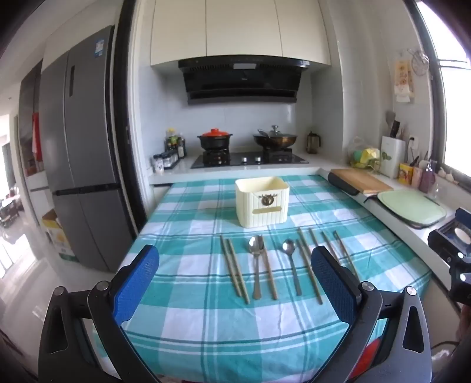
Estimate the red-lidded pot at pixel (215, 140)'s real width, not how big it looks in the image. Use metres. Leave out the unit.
0.204
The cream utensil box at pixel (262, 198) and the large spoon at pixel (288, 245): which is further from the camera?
cream utensil box
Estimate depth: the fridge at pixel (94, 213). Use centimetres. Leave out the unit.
100.3
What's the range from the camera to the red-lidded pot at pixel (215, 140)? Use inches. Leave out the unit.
46.1
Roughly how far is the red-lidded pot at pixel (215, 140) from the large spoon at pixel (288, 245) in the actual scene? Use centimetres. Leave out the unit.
90.8
